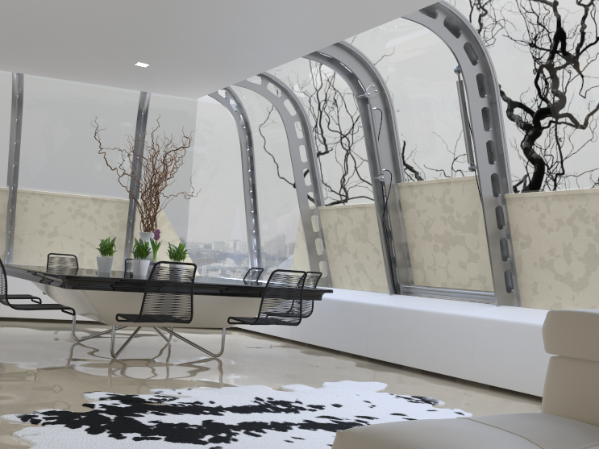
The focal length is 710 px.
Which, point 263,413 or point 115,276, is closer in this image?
point 263,413

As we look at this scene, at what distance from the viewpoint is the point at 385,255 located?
25.1 ft

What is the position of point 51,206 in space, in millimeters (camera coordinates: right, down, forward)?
(-3321, -234, 9727)

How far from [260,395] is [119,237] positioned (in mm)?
5581

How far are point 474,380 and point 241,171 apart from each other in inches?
208

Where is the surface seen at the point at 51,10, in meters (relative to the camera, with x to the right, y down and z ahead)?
(-2.04, -1.75, 6.03)

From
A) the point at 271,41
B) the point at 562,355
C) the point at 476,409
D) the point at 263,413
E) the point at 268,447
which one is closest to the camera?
the point at 562,355

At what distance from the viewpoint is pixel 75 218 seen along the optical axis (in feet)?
32.3

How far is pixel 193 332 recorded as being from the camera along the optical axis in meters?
9.48

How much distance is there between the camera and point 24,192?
959 cm

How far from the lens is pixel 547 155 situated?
6.00m

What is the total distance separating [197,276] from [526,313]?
12.8ft

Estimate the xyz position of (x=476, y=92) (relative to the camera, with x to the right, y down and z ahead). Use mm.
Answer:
(1551, -1160, 6262)

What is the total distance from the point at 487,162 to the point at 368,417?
2.83 meters

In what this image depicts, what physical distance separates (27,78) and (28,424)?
252 inches

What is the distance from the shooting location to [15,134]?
30.8ft

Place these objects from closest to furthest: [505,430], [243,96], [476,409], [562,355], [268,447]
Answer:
[505,430]
[562,355]
[268,447]
[476,409]
[243,96]

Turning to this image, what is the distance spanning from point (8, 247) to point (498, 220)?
21.5 ft

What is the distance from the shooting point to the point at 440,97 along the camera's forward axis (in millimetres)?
6932

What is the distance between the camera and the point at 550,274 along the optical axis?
612 cm

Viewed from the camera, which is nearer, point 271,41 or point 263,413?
point 263,413

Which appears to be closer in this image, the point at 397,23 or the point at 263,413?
the point at 263,413

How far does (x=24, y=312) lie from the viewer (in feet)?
30.6
